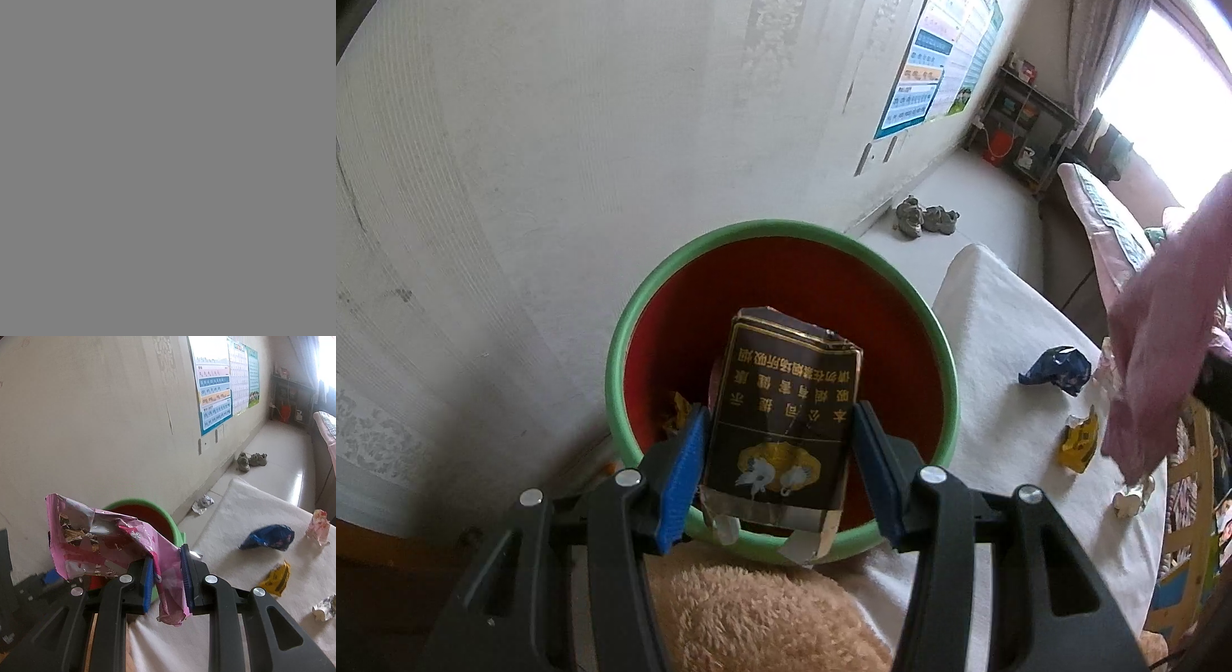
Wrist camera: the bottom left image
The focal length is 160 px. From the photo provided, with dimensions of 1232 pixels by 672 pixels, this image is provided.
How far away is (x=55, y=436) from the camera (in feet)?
0.903

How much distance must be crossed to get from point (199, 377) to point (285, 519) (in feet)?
2.064

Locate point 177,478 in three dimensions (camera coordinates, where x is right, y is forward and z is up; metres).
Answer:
(0.043, 0.712, 0.114)

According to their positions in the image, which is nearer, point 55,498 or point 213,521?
point 55,498

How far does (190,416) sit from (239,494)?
1.376 ft

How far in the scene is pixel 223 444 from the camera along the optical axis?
928mm

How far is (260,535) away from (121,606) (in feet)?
0.869

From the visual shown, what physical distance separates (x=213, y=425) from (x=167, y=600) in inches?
33.23

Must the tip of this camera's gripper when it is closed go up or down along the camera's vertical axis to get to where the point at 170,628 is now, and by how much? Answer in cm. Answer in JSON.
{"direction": "down", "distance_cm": 16.2}

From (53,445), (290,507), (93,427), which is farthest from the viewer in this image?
(93,427)

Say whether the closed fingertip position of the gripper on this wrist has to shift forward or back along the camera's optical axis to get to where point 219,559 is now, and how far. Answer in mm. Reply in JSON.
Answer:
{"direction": "forward", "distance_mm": 143}

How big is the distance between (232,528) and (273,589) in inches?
5.99

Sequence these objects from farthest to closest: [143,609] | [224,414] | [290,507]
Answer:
[224,414], [290,507], [143,609]

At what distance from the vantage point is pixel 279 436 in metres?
1.379

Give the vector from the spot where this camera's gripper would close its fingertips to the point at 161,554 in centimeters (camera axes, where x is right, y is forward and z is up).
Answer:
(-0.4, -2.2, 0.6)

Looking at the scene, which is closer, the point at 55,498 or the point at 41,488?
the point at 55,498

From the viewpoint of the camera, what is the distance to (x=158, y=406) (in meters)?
0.453

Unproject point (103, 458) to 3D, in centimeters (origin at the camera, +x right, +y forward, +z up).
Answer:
(-18.0, 40.5, 12.8)

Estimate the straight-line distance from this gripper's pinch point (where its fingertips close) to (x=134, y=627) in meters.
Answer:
0.197

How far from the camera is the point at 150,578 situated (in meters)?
0.081

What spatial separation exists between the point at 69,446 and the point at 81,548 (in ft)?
1.078

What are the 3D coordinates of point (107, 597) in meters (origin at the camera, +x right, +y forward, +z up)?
(-0.027, 0.059, -0.042)

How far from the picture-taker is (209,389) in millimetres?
590

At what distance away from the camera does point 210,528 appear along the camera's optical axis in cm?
31.6

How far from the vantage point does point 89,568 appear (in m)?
0.102

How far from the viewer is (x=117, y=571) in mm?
104
